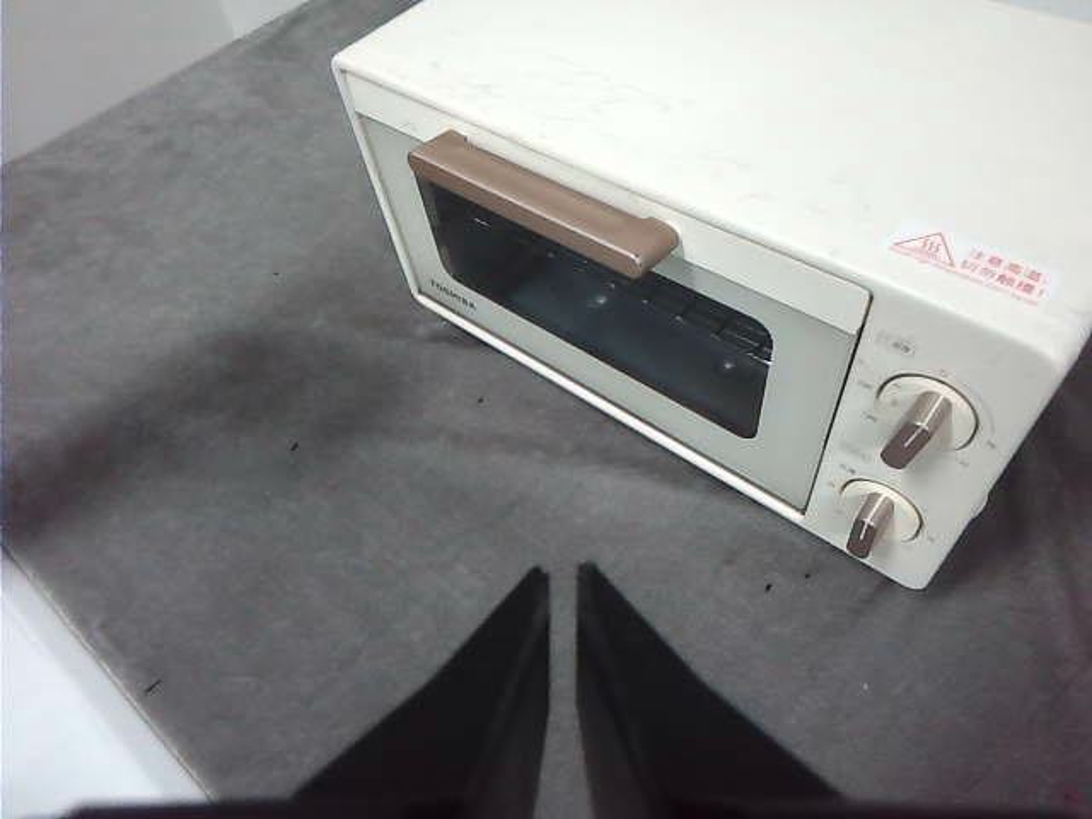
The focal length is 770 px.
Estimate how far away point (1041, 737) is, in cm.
36.1
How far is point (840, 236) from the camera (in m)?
0.28
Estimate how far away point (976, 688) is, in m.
0.38
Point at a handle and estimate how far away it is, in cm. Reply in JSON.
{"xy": [627, 243], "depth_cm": 31.2}
